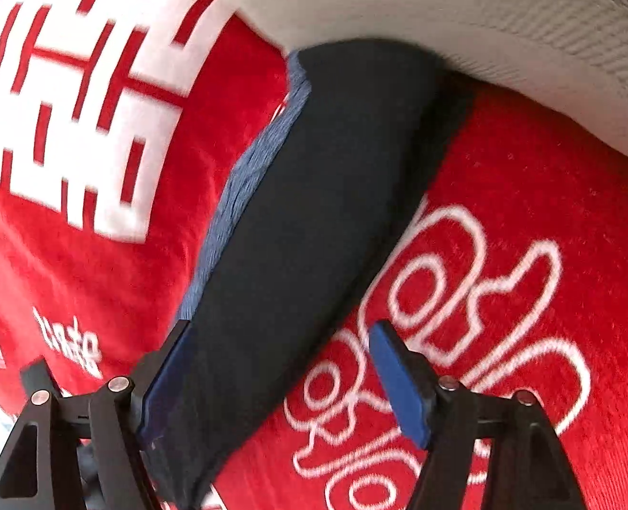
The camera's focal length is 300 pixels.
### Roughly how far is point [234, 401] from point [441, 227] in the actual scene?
Approx. 209mm

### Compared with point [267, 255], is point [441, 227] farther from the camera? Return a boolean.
False

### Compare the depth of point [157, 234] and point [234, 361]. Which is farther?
Point [157, 234]

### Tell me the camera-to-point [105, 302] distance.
Approx. 344mm

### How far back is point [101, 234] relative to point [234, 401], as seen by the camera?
Approx. 63mm

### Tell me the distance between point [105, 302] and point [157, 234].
Approx. 143mm

